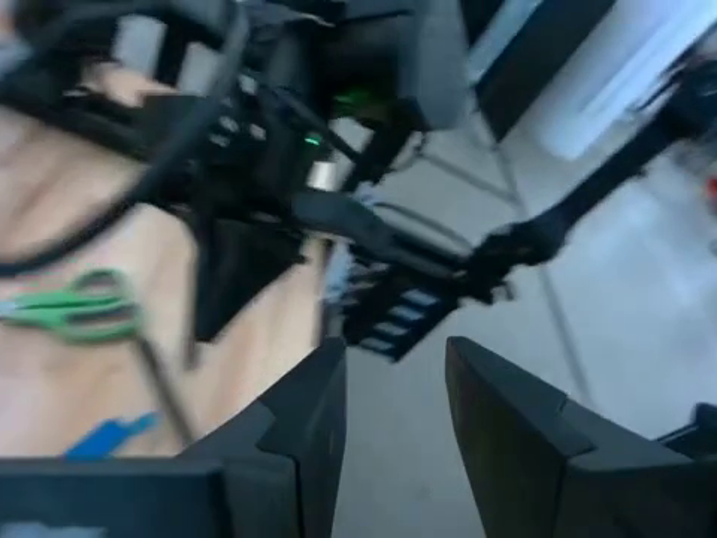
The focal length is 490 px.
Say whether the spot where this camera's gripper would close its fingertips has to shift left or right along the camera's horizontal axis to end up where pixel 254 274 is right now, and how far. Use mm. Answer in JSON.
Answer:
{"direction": "left", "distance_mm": 72}

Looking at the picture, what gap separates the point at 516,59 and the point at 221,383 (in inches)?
146.09

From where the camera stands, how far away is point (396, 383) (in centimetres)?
174.0

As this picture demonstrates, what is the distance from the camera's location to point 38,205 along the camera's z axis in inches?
18.55

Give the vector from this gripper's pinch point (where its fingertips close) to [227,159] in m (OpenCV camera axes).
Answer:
(-0.082, -0.081, 0.159)

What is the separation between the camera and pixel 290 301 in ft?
1.830

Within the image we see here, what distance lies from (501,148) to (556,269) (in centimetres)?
136.0

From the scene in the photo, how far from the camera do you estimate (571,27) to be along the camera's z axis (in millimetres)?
3336

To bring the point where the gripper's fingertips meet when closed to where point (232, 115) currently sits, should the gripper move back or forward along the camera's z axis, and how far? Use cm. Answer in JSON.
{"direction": "forward", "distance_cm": 14.3}

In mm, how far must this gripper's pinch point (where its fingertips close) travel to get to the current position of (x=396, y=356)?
709

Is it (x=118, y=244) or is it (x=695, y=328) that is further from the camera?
(x=695, y=328)

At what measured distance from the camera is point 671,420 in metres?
2.586

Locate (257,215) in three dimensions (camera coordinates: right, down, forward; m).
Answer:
(-0.059, -0.031, 0.282)

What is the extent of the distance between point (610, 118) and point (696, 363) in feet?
6.561

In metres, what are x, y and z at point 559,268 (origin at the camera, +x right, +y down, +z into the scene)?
(1.287, -0.004, 3.111)

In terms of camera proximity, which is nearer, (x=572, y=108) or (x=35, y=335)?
(x=35, y=335)

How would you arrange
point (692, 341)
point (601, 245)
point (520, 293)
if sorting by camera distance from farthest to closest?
point (601, 245), point (692, 341), point (520, 293)

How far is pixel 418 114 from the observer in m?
0.261

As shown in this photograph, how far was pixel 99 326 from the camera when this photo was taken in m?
0.423

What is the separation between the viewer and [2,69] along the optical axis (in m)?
0.528

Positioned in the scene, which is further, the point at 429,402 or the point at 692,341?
the point at 692,341

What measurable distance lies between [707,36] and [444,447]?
4104 millimetres

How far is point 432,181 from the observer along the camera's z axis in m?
2.986

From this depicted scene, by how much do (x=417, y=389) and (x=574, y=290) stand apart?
5.577 ft

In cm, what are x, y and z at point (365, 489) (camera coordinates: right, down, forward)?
(1.9, 64.7, 140.9)

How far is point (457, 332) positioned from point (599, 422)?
213.4 cm

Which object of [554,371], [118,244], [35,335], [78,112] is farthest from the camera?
[554,371]
